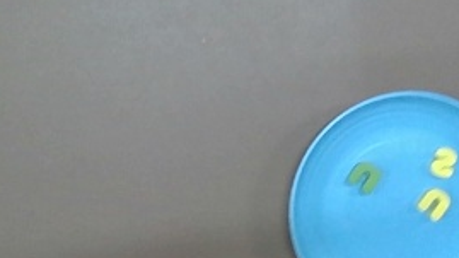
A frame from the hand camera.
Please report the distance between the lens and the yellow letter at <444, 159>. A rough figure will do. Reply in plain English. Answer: The yellow letter at <444, 159> has a depth from the camera of 0.57 m.
